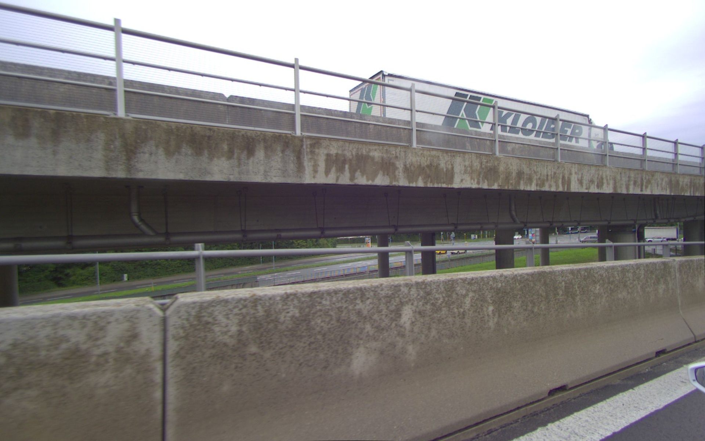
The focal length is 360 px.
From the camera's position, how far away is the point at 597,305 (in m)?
3.81

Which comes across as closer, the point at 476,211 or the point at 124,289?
the point at 476,211

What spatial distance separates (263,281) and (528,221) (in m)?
48.4

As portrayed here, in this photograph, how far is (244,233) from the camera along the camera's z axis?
7005mm

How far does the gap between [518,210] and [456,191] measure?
484cm

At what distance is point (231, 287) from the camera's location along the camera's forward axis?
52.0 metres

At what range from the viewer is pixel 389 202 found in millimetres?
10420

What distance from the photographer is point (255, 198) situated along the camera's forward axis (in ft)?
27.5

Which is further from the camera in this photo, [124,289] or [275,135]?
[124,289]

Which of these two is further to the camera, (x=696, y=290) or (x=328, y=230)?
(x=328, y=230)

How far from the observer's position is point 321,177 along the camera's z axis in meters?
5.56

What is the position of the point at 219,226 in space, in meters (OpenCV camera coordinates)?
(-3.08, 0.08, 8.21)

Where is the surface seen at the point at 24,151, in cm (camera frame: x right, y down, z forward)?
(-349, -73, 381)

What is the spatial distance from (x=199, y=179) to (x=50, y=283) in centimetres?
7948

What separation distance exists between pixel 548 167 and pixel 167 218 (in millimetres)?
8674

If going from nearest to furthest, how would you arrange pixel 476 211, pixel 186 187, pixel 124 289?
pixel 186 187, pixel 476 211, pixel 124 289

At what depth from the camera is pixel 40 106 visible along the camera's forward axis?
13.3 ft

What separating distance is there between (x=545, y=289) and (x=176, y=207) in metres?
7.06

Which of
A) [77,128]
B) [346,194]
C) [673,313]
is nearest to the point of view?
[77,128]

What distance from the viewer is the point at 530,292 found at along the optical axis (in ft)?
10.8

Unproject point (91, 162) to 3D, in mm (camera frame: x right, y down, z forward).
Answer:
(-2968, -660, 4076)

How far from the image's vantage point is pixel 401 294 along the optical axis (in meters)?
42.6

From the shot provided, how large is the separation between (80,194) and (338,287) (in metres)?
41.2
